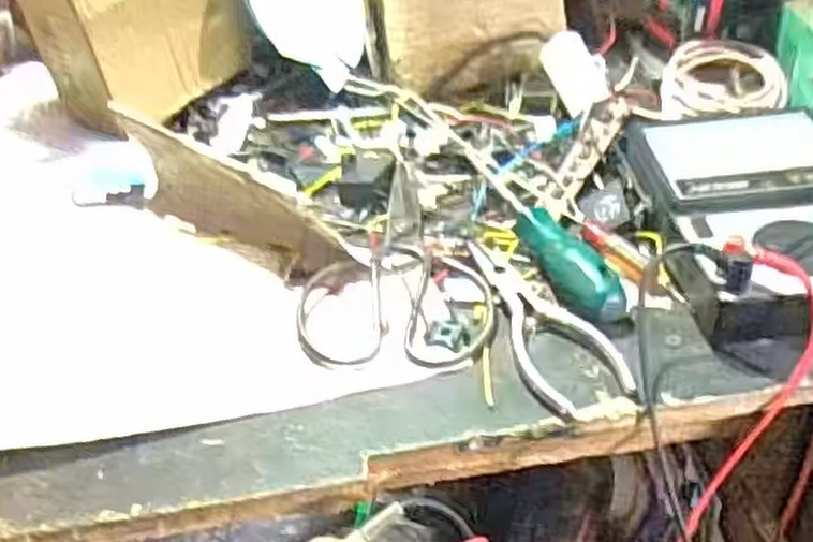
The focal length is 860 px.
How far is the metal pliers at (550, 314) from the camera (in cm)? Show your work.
Edge pixels: (473, 241), (631, 397)
Physical size parallel to the image plane ≈ 12.4 cm
Size in pixels = sqrt((631 - 473)^2 + (397 - 241)^2) = 222 px
Distance = focal length * physical size / size in pixels = 860 * 12.4 / 222 = 48.0 cm
